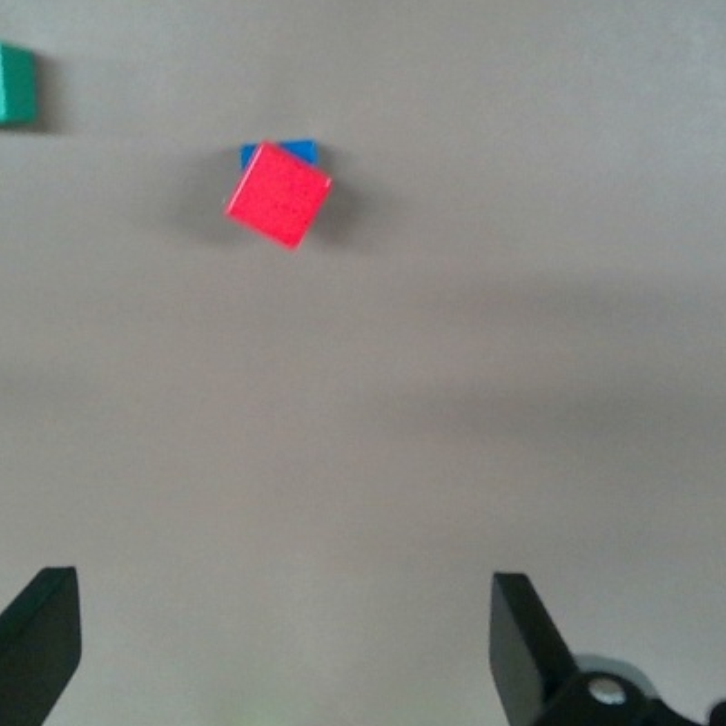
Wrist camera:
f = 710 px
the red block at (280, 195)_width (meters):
0.049
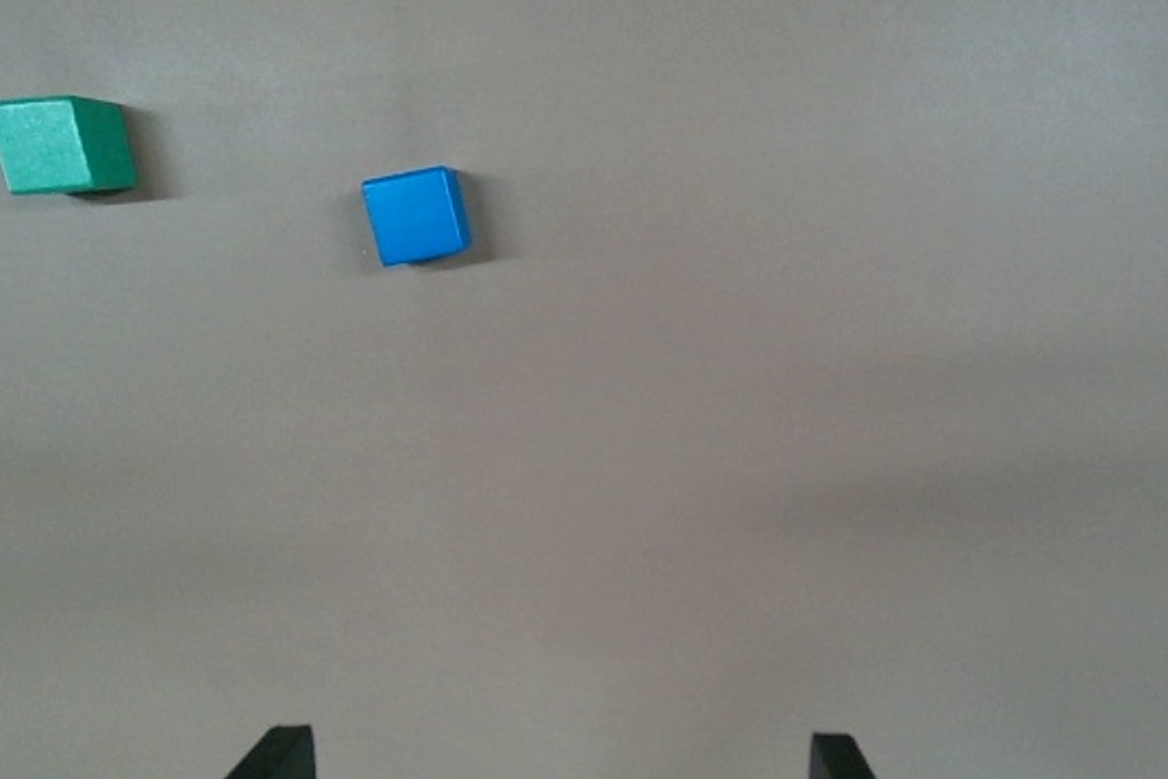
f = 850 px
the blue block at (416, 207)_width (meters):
0.054
